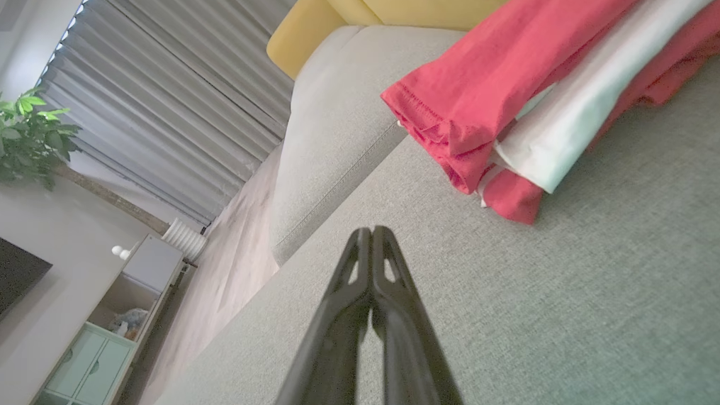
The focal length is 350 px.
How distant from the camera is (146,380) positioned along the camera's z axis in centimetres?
209.5

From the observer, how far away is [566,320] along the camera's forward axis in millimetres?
141

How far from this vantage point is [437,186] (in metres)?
0.265

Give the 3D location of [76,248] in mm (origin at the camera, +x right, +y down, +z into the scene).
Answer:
(-2171, 354, 2665)

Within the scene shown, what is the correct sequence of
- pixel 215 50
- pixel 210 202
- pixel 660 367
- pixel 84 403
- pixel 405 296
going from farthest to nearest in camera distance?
pixel 210 202 → pixel 215 50 → pixel 84 403 → pixel 660 367 → pixel 405 296

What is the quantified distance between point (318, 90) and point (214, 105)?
8.863 ft

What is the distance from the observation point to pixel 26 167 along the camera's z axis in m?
2.605

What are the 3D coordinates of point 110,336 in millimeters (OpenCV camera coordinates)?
(-1491, 800, 2061)

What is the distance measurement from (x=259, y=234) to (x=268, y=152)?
1766 mm

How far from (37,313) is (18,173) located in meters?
1.197

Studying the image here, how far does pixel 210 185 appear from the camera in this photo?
378.9 cm

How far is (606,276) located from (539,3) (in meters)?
0.157

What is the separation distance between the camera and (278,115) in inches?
140.59

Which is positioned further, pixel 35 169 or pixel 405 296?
pixel 35 169

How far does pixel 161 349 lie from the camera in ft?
7.420

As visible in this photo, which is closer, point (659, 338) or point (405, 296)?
point (405, 296)

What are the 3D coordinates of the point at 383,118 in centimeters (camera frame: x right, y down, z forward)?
(4.0, -14.1, 58.8)

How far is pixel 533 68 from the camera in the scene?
0.167m

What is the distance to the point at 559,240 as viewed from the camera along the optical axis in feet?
0.537

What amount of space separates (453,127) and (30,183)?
373.9 centimetres

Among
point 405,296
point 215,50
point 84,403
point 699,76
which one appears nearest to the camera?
point 405,296

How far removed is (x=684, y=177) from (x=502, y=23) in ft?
0.432

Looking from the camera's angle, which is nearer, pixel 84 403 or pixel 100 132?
pixel 84 403
